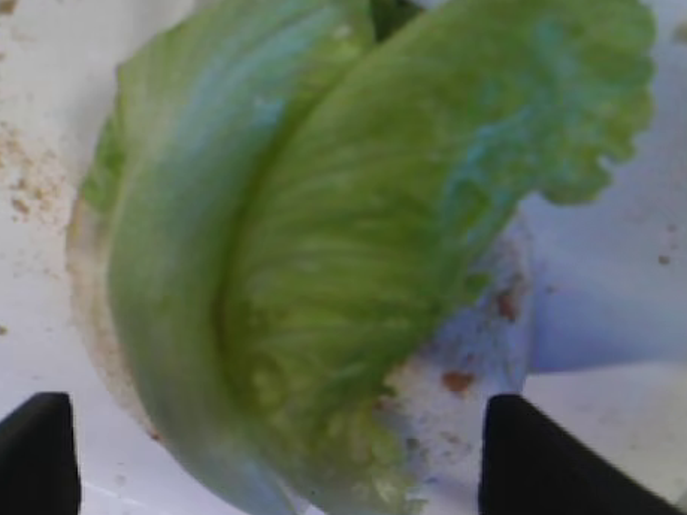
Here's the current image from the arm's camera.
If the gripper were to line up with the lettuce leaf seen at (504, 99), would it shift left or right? right
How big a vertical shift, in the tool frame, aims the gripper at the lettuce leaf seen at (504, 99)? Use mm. 58 millimetres up
